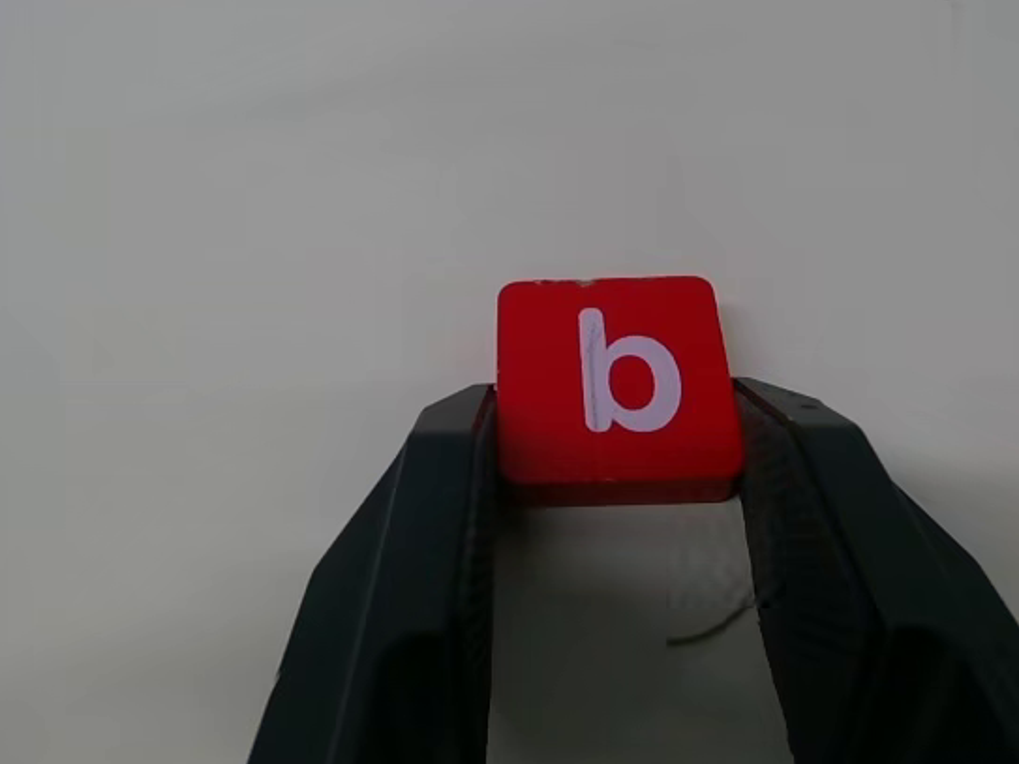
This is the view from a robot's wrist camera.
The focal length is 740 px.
**Question:** I'd like the distance from the camera to the red block at (614,389).
(1) 28 mm
(2) 51 mm
(3) 92 mm
**Answer:** 3

**Question:** How far should the jaws open to grab the red block at (614,389)?
(1) 29 mm
(2) 15 mm
**Answer:** 1

